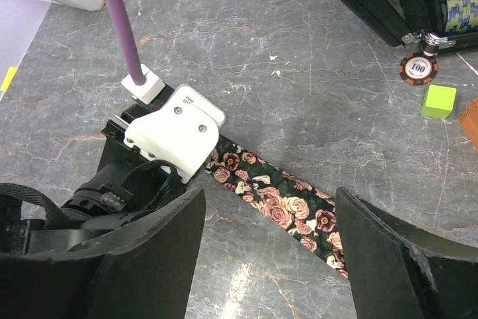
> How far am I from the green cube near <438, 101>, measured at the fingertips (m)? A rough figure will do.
0.23
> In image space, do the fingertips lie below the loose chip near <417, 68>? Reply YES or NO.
YES
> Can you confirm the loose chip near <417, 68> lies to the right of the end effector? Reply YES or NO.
YES
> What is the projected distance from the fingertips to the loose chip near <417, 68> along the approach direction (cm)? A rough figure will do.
20
